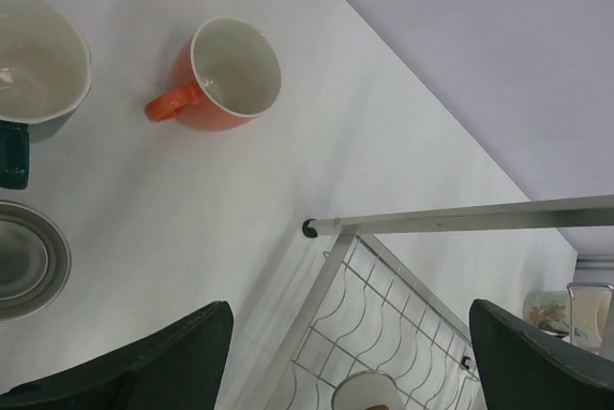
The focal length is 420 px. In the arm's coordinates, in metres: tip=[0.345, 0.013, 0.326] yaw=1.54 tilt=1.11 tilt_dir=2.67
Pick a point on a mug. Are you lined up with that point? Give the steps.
Mug: at (225, 76)
Spot straight below the gripper: (136, 296)
Offset right in the picture ≈ 0.063 m
Offset up in the picture ≈ 0.214 m
Picture right, in the arm's axes = (cos(yaw), sin(yaw)) = (cos(1.54), sin(1.54)) = (0.031, 1.000)
Picture up, in the arm's axes = (-sin(yaw), cos(yaw)) = (-1.000, 0.031)
Move = offset right × picture right + offset up × picture up = 0.063 × (0.031, 1.000) + 0.214 × (-1.000, 0.031) = (-0.212, 0.070) m
Goal = tip + move = (0.345, 0.013) + (-0.212, 0.070) = (0.133, 0.083) m
Length of the move = √((-0.212)² + 0.070²) = 0.223 m
Lined up (within 0.02 m)? 0.223 ≥ 0.02, so no
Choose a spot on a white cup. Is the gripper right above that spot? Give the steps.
White cup: at (368, 407)
Spot straight below the gripper: (136, 296)
Offset right in the picture ≈ 0.190 m
Offset up in the picture ≈ -0.110 m
Picture right, in the arm's axes = (cos(yaw), sin(yaw)) = (cos(1.54), sin(1.54)) = (0.031, 1.000)
Picture up, in the arm's axes = (-sin(yaw), cos(yaw)) = (-1.000, 0.031)
Move = offset right × picture right + offset up × picture up = 0.190 × (0.031, 1.000) + (-0.110) × (-1.000, 0.031) = (0.116, 0.187) m
Goal = tip + move = (0.345, 0.013) + (0.116, 0.187) = (0.461, 0.200) m
Length of the move = √(0.116² + 0.187²) = 0.220 m
Lined up (within 0.02 m)? 0.220 ≥ 0.02, so no
